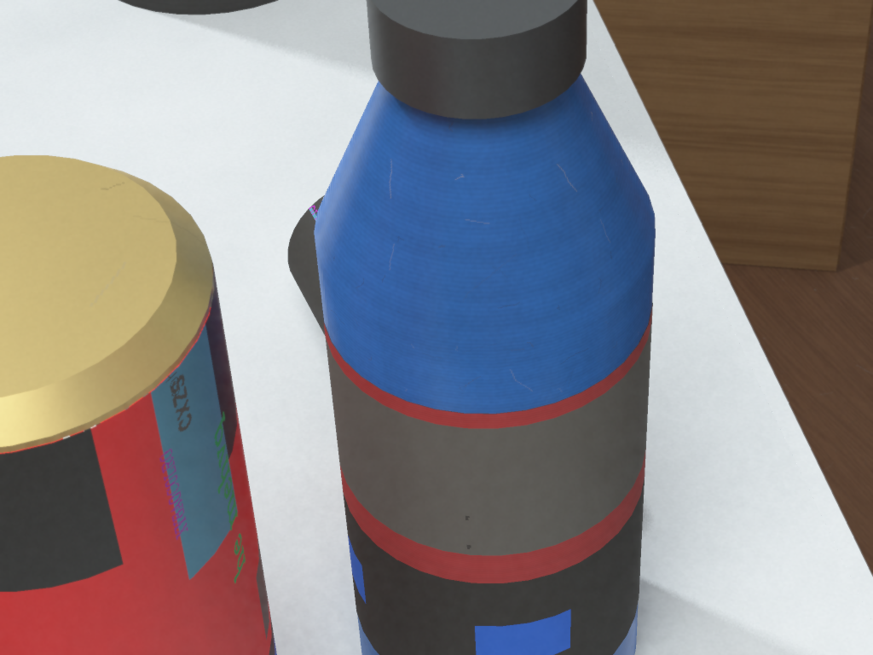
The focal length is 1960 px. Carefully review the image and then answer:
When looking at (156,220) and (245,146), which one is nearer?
(156,220)

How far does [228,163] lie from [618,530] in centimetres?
18.4

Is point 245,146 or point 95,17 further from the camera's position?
point 95,17

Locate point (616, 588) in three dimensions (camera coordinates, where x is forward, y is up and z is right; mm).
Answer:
(330, -44, 30)

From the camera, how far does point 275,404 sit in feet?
1.345

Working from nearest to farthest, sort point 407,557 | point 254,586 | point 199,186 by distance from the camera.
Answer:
point 254,586 < point 407,557 < point 199,186

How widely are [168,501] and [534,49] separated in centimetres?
7.5

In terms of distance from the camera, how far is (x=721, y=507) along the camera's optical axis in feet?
1.262

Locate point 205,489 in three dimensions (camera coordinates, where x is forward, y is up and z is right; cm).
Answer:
(25.3, -2.1, -3.0)

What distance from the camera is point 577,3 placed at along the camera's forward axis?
0.259 metres

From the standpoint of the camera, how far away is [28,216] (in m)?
0.249

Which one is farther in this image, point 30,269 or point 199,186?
point 199,186

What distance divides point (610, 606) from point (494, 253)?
0.086 metres

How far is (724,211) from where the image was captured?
2.197 m

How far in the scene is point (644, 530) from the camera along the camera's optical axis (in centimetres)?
38.1

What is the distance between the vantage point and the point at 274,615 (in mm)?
370

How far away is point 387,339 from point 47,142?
219 mm

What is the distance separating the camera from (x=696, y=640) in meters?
0.362

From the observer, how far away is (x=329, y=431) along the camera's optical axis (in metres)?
0.404

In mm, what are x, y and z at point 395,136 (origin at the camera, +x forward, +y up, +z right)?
(271, 26, -6)

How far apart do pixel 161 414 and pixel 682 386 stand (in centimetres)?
19.2

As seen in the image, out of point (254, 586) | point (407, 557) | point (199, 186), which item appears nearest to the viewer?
point (254, 586)

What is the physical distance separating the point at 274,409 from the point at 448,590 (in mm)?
102
